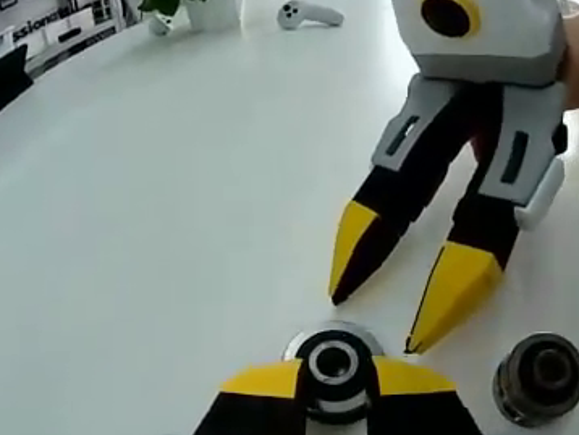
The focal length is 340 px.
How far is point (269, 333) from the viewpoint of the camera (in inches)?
6.23

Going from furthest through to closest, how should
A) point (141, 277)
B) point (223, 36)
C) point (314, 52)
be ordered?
point (223, 36) → point (314, 52) → point (141, 277)

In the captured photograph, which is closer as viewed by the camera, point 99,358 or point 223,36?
point 99,358

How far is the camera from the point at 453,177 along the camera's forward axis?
0.23m

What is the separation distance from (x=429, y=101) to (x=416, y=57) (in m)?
0.02

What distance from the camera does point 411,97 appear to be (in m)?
0.17

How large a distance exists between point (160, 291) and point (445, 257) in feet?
0.49

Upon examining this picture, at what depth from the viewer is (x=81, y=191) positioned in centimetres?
26.9

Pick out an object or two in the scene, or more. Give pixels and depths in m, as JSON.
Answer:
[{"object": "metal wheel", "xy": [332, 361], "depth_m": 0.126}]

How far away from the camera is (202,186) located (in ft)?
0.82

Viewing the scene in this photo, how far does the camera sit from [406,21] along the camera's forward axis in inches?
5.07

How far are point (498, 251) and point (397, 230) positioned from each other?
2.27 inches

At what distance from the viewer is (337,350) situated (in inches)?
5.02

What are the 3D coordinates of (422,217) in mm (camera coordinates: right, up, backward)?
(82, 0, -200)

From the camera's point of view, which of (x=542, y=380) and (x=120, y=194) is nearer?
(x=542, y=380)

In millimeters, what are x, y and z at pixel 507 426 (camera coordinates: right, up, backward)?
(87, -92, -104)

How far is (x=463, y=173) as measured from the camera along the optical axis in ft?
0.74

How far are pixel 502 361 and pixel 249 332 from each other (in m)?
0.12
